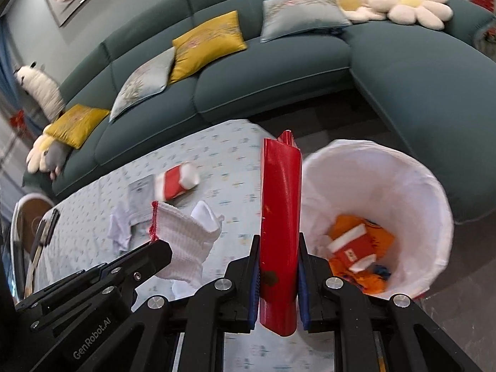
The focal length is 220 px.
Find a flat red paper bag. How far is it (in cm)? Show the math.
Position in the image: (280, 211)
Opposite edges: (260, 232), (299, 234)
Apparent span = √((299 − 260)² + (234 − 232)²) = 39 px
Actual span ≈ 1.7 cm
Depth = focal length × actual span ÷ apparent span = 220 × 1.7 ÷ 39 = 9.6 cm
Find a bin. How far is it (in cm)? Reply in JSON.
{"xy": [413, 176], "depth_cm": 30.1}
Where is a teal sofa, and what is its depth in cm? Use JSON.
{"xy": [419, 66], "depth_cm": 53.8}
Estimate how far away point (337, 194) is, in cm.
40.2
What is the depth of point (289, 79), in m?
0.818
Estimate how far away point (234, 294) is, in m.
0.075
